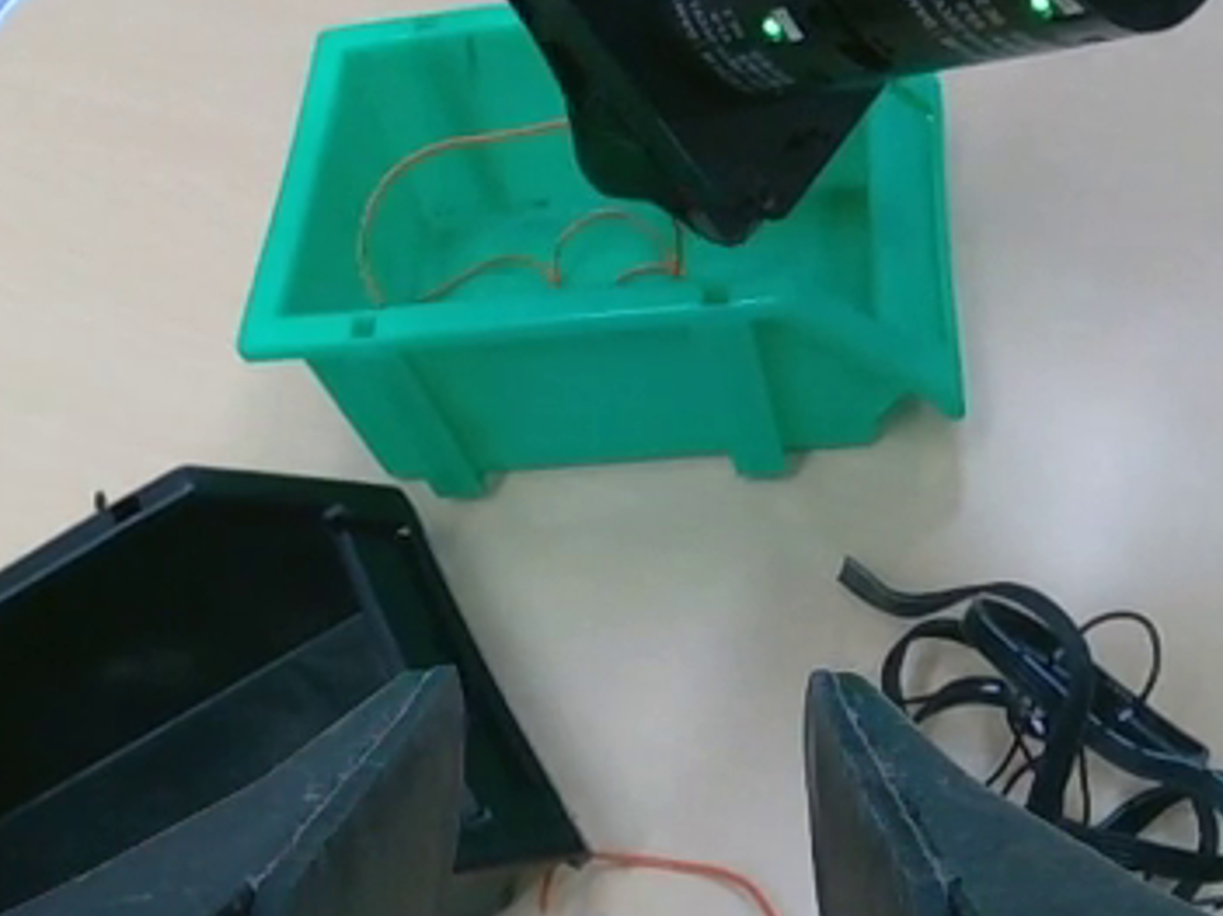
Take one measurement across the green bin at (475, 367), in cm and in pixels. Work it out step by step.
True size ≈ 18.4 cm
Opposite edges: (260, 268), (945, 220)
Size in the image = √((945 − 260)² + (268 − 220)²) = 687 px
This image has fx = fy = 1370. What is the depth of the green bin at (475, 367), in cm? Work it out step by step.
Depth = focal length × true size ÷ size in the image = 1370 × 18.4 ÷ 687 = 36.7 cm
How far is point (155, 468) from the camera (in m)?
0.43
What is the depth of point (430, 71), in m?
0.40
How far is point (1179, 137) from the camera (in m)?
0.41
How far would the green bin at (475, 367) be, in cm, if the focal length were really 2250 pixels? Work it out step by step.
Depth = focal length × true size ÷ size in the image = 2250 × 18.4 ÷ 687 = 60.3 cm
